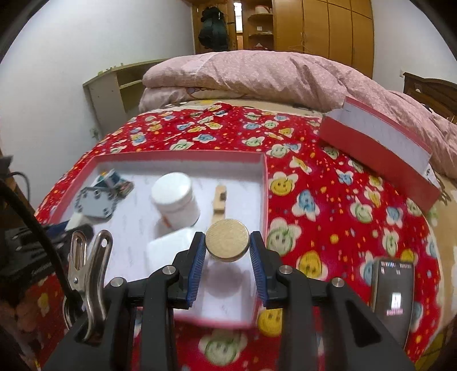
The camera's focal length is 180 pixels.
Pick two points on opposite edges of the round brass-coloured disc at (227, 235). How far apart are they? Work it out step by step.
Real size: about 3.1 cm
Edge pixels: (227, 218), (227, 262)
Apparent size = 262 - 218 = 44 px
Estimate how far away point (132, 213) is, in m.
0.189
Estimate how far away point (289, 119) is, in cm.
38.9
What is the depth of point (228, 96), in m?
0.597
